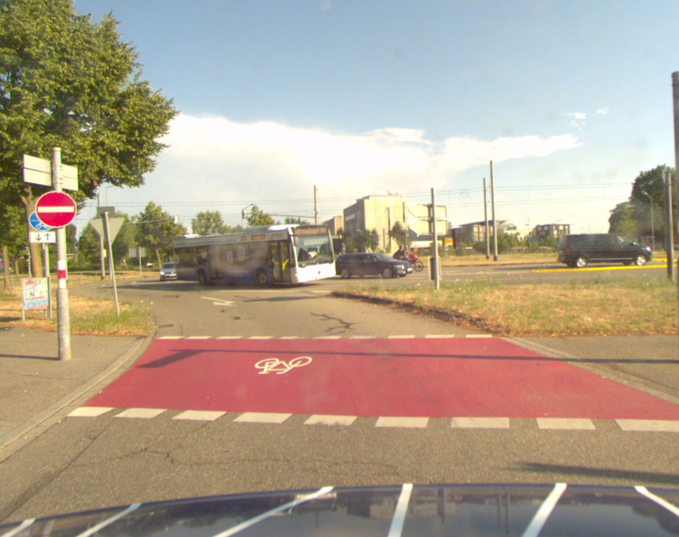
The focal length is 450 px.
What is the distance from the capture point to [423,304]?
1192 centimetres

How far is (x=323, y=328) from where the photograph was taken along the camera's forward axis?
10570 mm

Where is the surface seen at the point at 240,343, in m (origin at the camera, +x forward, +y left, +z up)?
(9.42, 1.86, -1.49)

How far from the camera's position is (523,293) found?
43.8ft

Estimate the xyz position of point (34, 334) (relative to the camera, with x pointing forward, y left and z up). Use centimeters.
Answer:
(1250, 730, -159)

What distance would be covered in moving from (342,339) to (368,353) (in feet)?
4.79

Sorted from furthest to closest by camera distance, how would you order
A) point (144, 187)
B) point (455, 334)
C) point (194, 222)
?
point (194, 222), point (144, 187), point (455, 334)

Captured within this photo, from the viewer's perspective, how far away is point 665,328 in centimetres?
717

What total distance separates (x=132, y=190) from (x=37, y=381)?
13351mm

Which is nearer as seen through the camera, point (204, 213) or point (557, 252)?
point (557, 252)

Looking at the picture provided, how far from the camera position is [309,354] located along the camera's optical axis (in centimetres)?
795

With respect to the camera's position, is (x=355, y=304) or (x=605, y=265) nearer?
(x=355, y=304)

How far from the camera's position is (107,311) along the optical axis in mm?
16169

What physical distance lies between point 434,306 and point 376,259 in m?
13.5

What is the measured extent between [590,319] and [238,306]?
1162 cm

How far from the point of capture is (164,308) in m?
17.2

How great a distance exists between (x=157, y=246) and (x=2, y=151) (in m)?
52.3

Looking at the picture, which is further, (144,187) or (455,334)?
(144,187)

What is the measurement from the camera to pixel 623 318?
825cm

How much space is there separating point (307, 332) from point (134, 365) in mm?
3370

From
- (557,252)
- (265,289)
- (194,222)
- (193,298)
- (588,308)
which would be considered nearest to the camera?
(588,308)

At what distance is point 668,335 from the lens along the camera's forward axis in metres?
6.73

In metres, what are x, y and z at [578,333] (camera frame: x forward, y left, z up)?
(7.21, -4.10, -1.11)
